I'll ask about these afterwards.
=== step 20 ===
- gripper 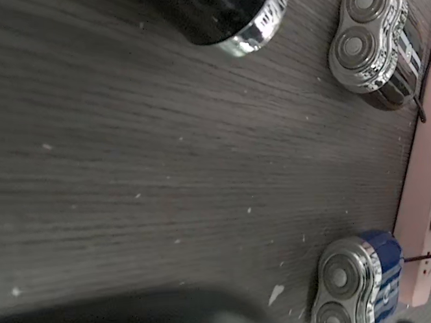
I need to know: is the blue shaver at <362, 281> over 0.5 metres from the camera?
No
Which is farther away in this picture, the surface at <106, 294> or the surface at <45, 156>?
The surface at <106, 294>
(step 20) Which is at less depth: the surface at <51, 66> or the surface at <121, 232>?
The surface at <51, 66>
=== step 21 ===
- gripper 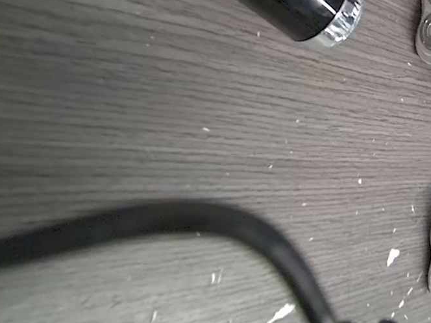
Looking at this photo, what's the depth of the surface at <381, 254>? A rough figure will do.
0.22 metres
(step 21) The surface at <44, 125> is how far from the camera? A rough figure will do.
0.14 metres
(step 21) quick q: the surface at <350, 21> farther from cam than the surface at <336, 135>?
No
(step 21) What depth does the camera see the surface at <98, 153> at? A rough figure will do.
0.14 metres
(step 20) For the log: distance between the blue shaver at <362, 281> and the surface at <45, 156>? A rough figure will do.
0.16 metres
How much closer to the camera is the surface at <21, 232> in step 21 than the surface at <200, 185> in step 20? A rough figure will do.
0.03 metres
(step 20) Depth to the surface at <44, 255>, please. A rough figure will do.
0.13 metres
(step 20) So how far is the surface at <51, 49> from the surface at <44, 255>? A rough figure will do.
0.05 metres
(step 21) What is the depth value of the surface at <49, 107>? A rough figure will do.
0.14 metres
